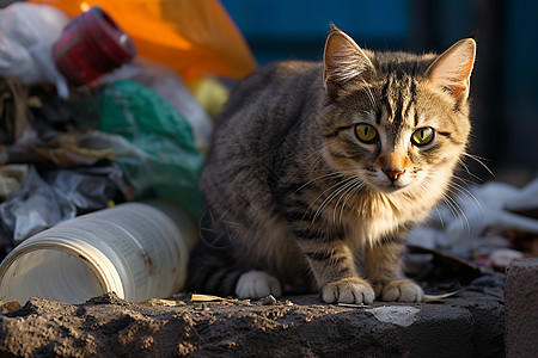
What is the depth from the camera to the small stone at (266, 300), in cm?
205.3
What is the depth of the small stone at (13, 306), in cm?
197.0
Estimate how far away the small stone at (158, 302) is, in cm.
210.2
